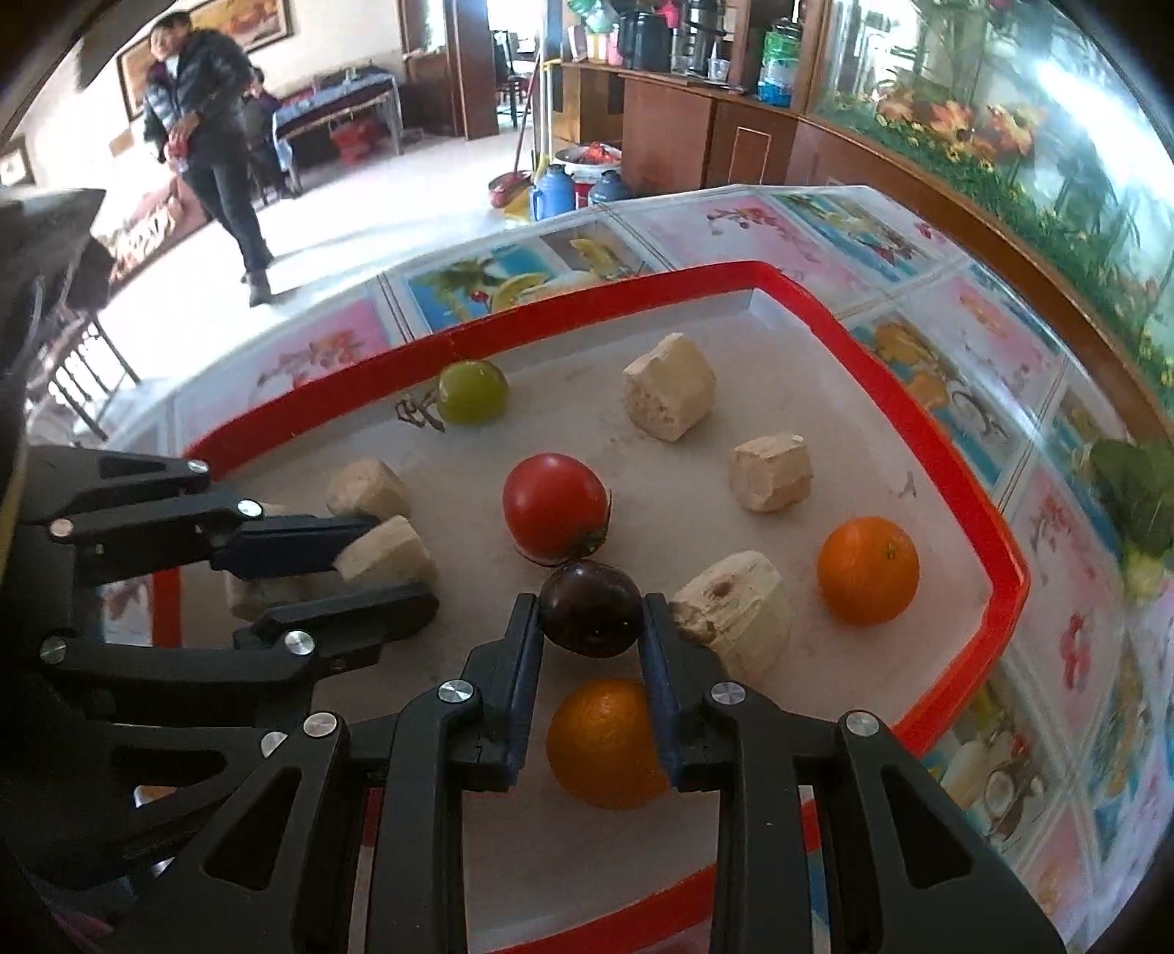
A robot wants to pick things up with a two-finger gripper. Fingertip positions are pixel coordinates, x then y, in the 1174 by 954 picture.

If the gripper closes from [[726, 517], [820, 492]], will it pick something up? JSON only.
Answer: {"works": true}

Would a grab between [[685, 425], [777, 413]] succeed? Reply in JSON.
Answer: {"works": false, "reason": "misses"}

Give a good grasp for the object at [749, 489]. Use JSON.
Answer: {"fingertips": [[679, 505], [829, 459]]}

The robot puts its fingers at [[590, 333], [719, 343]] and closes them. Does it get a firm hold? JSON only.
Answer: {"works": false, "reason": "misses"}

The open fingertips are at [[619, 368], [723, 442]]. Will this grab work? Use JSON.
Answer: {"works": true}

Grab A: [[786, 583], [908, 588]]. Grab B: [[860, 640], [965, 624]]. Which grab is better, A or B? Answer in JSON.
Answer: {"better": "A", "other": "finger_hits_object"}

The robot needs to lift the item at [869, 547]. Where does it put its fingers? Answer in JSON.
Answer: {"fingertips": [[809, 512], [891, 655]]}

